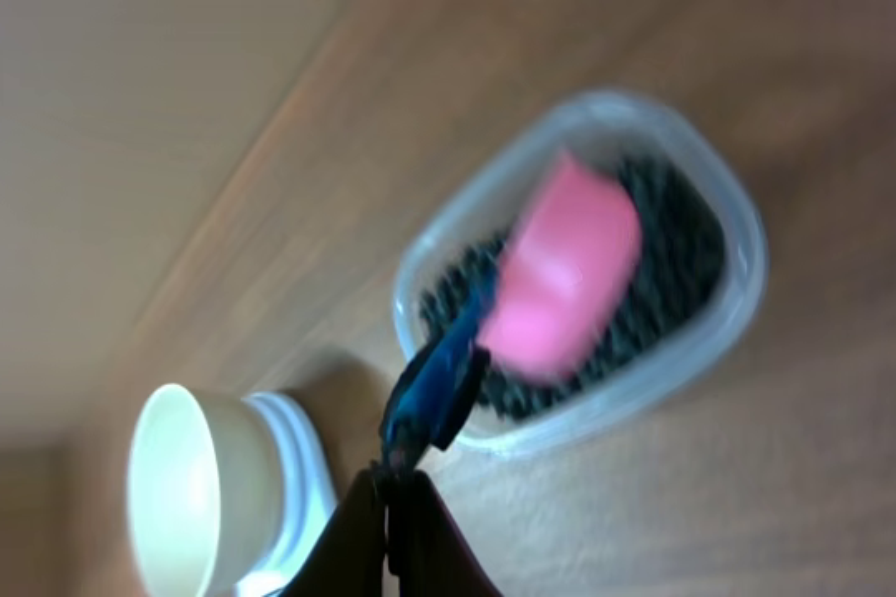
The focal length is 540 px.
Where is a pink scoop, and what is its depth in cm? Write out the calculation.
Position in the image: (571, 256)
Opposite edges: (508, 369), (613, 182)
Span in the image = √((613 − 508)² + (369 − 182)²) = 214 px
True span ≈ 8.8 cm
Distance = focal length × true span / span in the image = 540 × 8.8 / 214 = 22.2 cm
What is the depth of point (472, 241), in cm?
27.5
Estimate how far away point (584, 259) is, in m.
0.206
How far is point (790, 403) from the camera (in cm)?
22.1
